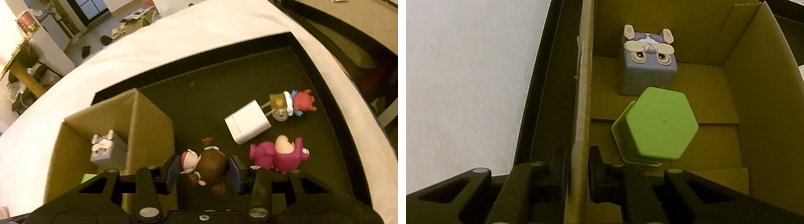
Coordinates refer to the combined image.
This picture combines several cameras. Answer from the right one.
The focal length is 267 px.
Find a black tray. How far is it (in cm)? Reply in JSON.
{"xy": [542, 79], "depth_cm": 24.0}
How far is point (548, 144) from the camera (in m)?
0.21
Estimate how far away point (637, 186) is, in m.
0.08
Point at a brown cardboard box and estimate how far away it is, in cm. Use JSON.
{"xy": [769, 72], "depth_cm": 17.3}
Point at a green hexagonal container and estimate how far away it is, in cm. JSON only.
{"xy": [659, 125], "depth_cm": 16.2}
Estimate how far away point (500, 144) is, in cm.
21.6
